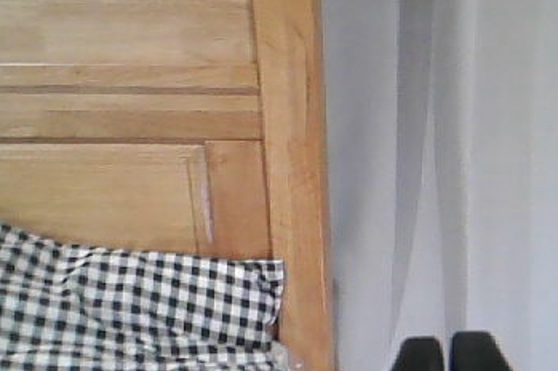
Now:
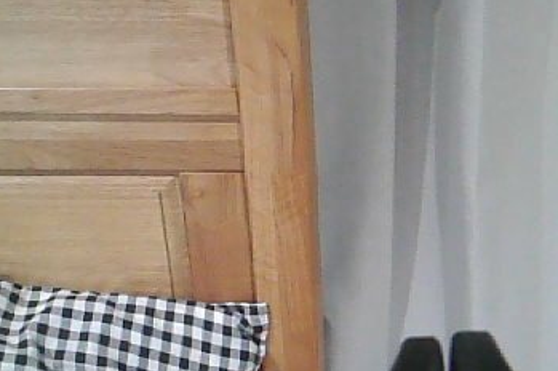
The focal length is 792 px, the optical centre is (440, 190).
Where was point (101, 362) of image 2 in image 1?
[134, 310]
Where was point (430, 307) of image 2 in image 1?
[430, 270]
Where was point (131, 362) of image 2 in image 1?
[161, 310]
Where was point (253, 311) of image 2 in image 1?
[270, 267]
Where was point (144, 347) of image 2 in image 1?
[173, 298]
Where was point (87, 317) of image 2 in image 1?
[121, 271]
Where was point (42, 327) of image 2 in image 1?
[82, 278]
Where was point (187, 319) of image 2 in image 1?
[211, 273]
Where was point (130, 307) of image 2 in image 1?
[160, 263]
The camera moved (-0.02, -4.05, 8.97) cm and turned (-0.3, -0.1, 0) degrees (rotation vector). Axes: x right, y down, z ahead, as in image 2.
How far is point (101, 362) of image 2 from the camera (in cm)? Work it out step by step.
In image 1: (134, 310)
Lens distortion: small
With the camera's turn undone = (134, 310) rotated by (0.3, 0.1, 0) degrees = (136, 306)
Shift in y = 306 - 362 = -56 px
Pixels from centre = 306 - 190 = 116 px
Depth = (focal length * move down - pixels from centre * move ahead) / shift = (792 * (-4.05) - 116 * 8.97) / (-56) = (-3207.6 - 1040.52) / (-56) = -4248.12 / (-56) = 75.9 cm
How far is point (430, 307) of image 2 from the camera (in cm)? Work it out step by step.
In image 1: (430, 270)
Lens distortion: small
With the camera's turn undone = (430, 270) rotated by (0.3, 0.1, 0) degrees = (431, 266)
Shift in y = 266 - 307 = -41 px
Pixels from centre = 266 - 190 = 76 px
Depth = (focal length * move down - pixels from centre * move ahead) / shift = (792 * (-4.05) - 76 * 8.97) / (-41) = (-3207.6 - 681.72) / (-41) = -3889.32 / (-41) = 94.9 cm
